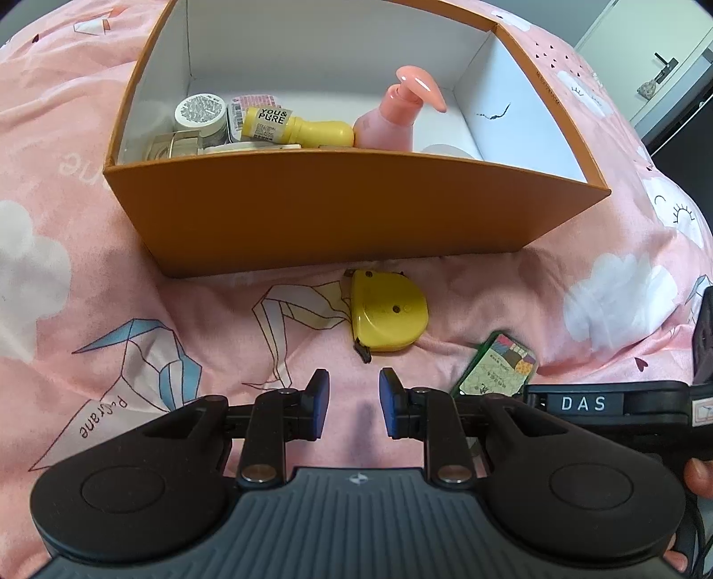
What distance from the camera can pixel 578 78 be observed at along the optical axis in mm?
673

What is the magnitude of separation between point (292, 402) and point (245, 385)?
94mm

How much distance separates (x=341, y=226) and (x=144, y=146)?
11.7 cm

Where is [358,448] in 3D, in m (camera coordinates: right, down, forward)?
(0.000, 0.088, 0.180)

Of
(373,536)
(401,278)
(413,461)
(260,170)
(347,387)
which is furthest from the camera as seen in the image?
(401,278)

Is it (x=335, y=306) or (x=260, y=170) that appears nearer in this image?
(x=260, y=170)

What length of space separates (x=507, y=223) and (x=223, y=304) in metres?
0.197

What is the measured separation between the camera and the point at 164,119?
0.559ft

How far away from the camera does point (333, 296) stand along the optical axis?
0.221m

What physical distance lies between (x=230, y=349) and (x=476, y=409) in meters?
0.143

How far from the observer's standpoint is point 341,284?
0.738 ft

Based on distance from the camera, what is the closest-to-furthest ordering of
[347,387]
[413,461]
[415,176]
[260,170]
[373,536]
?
[373,536] → [260,170] → [415,176] → [413,461] → [347,387]

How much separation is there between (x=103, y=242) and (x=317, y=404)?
14.0 cm

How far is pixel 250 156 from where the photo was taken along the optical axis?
0.106 m

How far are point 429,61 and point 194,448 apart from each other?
0.377 m

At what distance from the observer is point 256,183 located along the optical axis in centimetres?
12.4

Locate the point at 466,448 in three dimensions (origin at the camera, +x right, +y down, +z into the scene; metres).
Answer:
(0.025, 0.035, 0.069)

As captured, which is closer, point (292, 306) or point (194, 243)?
point (194, 243)

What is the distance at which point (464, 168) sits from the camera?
13.9cm

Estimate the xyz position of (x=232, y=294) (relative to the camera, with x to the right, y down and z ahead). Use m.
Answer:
(-0.078, -0.002, 0.197)

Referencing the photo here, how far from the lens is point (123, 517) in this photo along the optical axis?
0.038 metres

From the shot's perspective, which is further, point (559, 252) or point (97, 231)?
point (559, 252)

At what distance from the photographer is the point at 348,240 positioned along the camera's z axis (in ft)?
0.649
